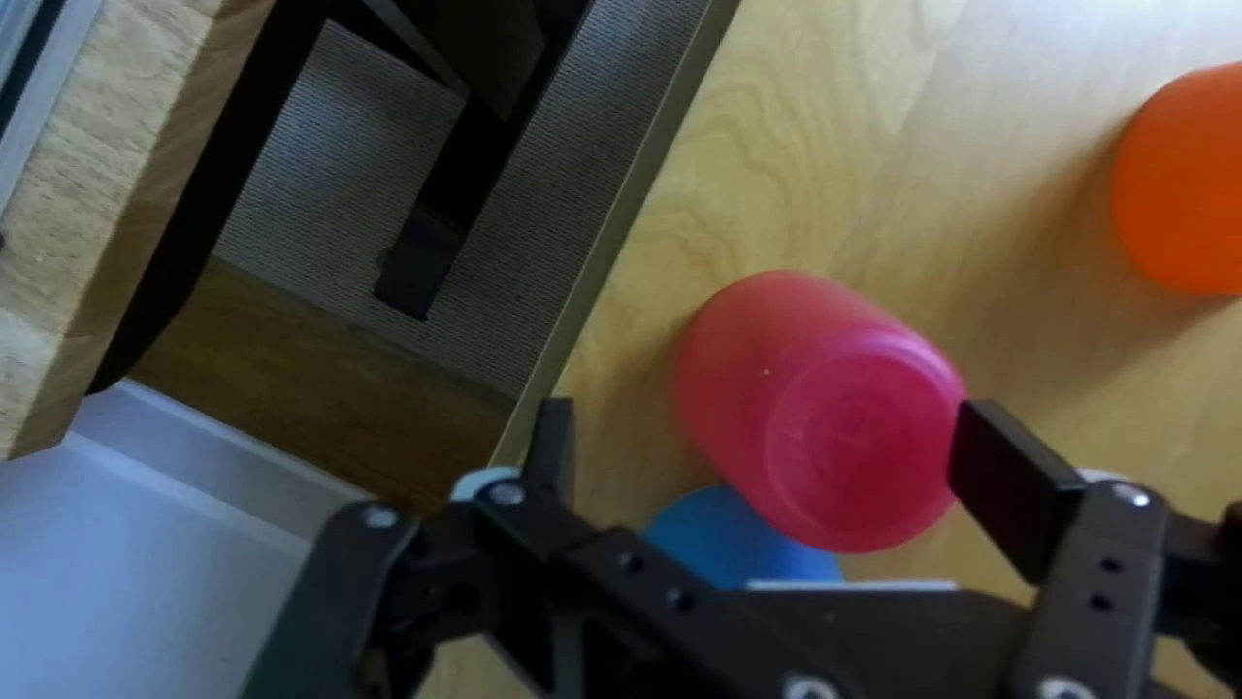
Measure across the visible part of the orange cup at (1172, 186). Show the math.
Real size: about 6.8 cm
Endpoints: (1172, 81), (1172, 292)
Size in the image = 292 - 81 = 211 px
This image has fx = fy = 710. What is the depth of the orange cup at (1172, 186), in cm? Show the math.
Depth = focal length * real size / size in the image = 710 * 6.8 / 211 = 22.9 cm
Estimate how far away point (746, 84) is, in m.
0.234
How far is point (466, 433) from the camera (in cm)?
104.5
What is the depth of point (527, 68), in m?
0.789
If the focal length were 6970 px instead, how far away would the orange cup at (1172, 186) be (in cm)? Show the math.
Depth = focal length * real size / size in the image = 6970 * 6.8 / 211 = 224.6 cm
